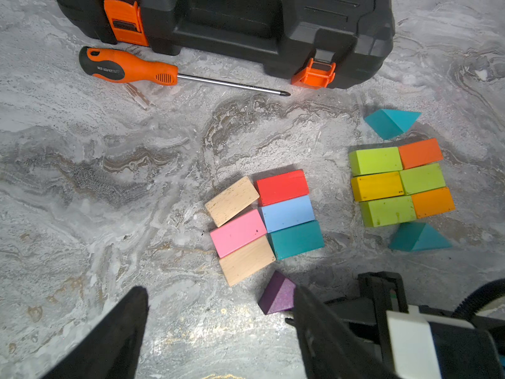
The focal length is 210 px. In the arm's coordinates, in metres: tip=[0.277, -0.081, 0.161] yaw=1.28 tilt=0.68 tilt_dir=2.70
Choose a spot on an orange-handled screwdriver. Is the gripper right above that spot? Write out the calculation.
Orange-handled screwdriver: at (111, 65)
Going straight down, the gripper lands at: (206, 254)
Error right in the picture: about -0.110 m
Error up in the picture: about 0.197 m
Picture right, in the arm's axes = (cos(yaw), sin(yaw)) = (cos(1.28), sin(1.28)) = (0.287, 0.958)
Picture up, in the arm's axes = (-sin(yaw), cos(yaw)) = (-0.958, 0.287)
Move = error right * picture right + error up * picture up = -0.110 * (0.287, 0.958) + 0.197 * (-0.958, 0.287) = (-0.220, -0.049) m
Goal = tip + move = (0.277, -0.081) + (-0.220, -0.049) = (0.057, -0.130) m
Distance to move = sqrt((-0.220)^2 + (-0.049)^2) = 0.225 m
Lined up (within 0.02 m)? 0.225 >= 0.02, so no
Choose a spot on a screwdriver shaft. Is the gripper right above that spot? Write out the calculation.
Screwdriver shaft: at (180, 75)
Going straight down, the gripper lands at: (206, 254)
Error right in the picture: about -0.035 m
Error up in the picture: about 0.205 m
Picture right, in the arm's axes = (cos(yaw), sin(yaw)) = (cos(1.28), sin(1.28)) = (0.287, 0.958)
Picture up, in the arm's axes = (-sin(yaw), cos(yaw)) = (-0.958, 0.287)
Move = error right * picture right + error up * picture up = -0.035 * (0.287, 0.958) + 0.205 * (-0.958, 0.287) = (-0.206, 0.025) m
Goal = tip + move = (0.277, -0.081) + (-0.206, 0.025) = (0.071, -0.056) m
Distance to move = sqrt((-0.206)^2 + 0.025^2) = 0.208 m
Lined up (within 0.02 m)? 0.208 >= 0.02, so no
